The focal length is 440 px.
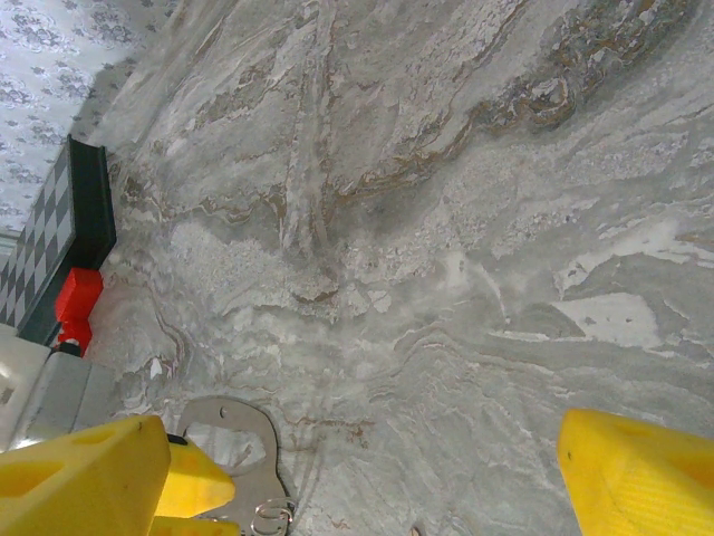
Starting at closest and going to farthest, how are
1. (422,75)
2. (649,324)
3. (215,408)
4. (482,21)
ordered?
(649,324) < (482,21) < (422,75) < (215,408)

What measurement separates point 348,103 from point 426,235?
11.3 cm

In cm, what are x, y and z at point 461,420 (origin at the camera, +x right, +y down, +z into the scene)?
(4.6, 6.8, 19.5)

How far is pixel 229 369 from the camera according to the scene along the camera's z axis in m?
0.315

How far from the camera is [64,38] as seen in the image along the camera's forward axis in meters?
0.552

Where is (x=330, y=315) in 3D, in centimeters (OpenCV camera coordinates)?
(-1.6, 2.8, 25.8)

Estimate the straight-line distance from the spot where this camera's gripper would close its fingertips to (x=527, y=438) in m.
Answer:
0.111

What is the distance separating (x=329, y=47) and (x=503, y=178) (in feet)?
0.576

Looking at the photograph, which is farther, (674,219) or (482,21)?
(482,21)

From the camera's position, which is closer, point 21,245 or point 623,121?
point 623,121

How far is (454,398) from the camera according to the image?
0.198 metres

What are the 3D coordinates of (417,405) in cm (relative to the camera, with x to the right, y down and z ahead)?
(2.9, 6.6, 21.0)

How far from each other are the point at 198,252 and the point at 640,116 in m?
0.325

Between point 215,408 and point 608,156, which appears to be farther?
point 215,408

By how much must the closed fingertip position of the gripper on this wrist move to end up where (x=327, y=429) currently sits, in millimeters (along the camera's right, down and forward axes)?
(-19, 55, 152)

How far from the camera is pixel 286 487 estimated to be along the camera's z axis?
10.15 inches

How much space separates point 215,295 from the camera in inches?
13.52

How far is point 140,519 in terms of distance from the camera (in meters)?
0.085

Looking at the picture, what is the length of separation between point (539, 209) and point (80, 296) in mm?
505

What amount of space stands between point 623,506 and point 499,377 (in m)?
0.114

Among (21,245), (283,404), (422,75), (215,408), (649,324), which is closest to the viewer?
(649,324)

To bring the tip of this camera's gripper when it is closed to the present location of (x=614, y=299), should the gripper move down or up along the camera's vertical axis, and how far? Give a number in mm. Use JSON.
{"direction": "up", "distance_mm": 24}

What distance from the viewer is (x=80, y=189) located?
0.520 meters

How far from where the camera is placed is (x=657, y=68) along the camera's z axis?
0.167 metres

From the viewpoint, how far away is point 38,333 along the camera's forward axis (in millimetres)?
571

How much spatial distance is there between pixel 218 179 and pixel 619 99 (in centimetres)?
30.1

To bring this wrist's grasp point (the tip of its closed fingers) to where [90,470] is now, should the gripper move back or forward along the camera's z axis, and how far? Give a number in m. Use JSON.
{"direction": "back", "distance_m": 0.023}
